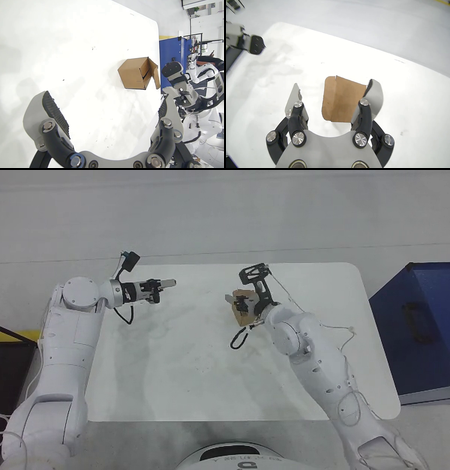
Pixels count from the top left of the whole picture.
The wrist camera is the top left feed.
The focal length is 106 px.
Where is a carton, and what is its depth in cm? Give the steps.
Position in the image: (133, 74)
Endpoints: (136, 58), (140, 89)
Size in the image = sqrt((140 - 136)^2 + (89 - 58)^2) = 31 px
Physical size: about 10.6 cm
Distance from the camera = focal length * physical size / size in the image = 106 * 10.6 / 31 = 36.2 cm
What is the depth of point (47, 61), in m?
0.18
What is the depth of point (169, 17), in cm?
366.1
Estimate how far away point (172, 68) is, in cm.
31.7
